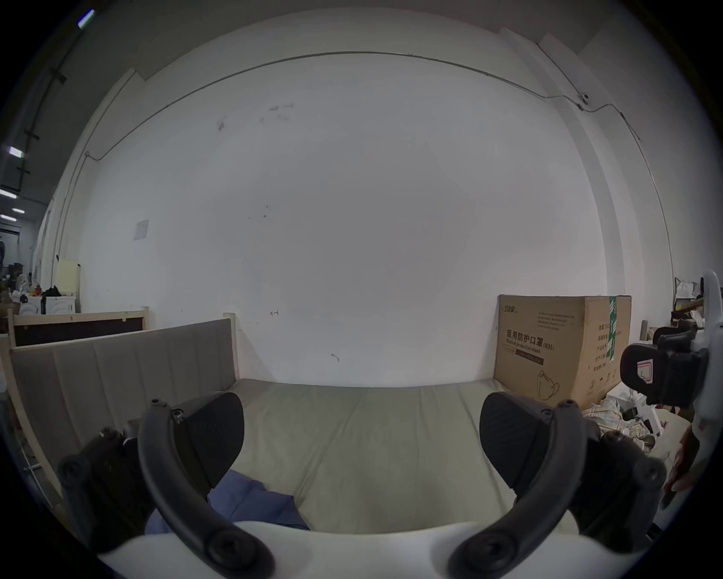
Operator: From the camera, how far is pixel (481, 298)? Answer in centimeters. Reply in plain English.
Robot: Approximately 107.1 centimetres.
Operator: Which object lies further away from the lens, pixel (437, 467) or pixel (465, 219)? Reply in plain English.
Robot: Pixel (465, 219), by depth.
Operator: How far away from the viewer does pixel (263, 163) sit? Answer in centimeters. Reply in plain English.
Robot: It's roughly 111.2 centimetres from the lens.
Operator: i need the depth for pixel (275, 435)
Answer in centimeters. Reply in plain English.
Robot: Somewhere near 59.0 centimetres.
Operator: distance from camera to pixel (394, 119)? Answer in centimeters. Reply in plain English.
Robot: Pixel (394, 119) sits about 109.4 centimetres away.
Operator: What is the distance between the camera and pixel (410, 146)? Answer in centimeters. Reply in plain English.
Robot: 108.9 centimetres.
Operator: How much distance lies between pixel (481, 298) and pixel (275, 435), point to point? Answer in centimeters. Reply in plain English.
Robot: My estimate is 116.8 centimetres.
